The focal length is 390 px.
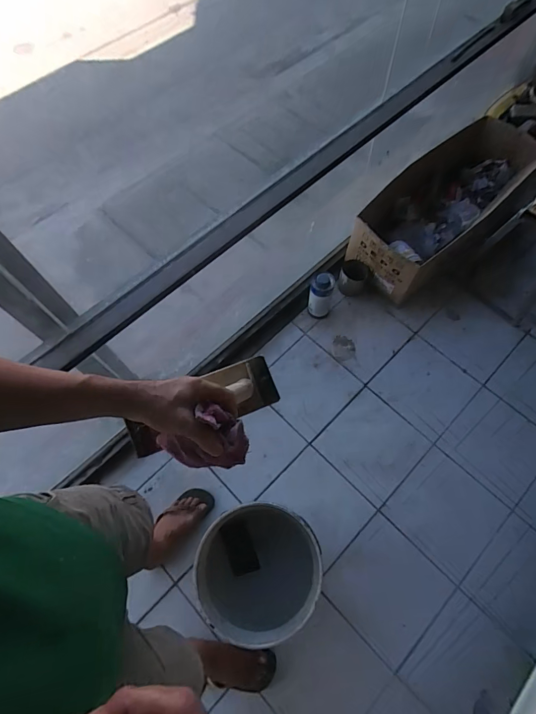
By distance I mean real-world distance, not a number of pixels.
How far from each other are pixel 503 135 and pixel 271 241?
3.582 ft

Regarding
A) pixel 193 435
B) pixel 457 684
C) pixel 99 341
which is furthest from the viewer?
pixel 457 684

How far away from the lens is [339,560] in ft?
3.95

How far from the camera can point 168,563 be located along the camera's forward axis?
1203 millimetres

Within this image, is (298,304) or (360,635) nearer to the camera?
(360,635)

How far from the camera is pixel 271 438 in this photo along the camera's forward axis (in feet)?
4.51

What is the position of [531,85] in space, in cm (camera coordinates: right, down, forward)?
(122.2, -126.2, 180.4)

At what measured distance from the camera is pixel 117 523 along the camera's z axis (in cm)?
60.6

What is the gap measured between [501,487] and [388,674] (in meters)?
0.65

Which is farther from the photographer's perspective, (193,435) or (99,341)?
(99,341)

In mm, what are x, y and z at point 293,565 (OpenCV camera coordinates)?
(67, 547, 1022)

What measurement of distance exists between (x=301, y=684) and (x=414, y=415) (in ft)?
2.91

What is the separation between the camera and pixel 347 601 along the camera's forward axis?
46.03 inches

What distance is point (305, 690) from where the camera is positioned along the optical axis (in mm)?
1092

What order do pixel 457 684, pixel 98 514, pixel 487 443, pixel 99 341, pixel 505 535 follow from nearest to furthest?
1. pixel 98 514
2. pixel 99 341
3. pixel 457 684
4. pixel 505 535
5. pixel 487 443

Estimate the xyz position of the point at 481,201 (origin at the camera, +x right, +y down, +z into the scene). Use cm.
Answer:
(86.7, -63.3, 157.9)

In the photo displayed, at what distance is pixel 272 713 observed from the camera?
1.07m

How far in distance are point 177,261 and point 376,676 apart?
1254 millimetres

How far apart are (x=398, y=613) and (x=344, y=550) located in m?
0.23

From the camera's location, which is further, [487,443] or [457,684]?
[487,443]

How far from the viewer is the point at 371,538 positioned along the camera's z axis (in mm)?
1225

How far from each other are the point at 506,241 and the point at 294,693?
1.60 metres

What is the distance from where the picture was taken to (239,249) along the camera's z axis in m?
2.11
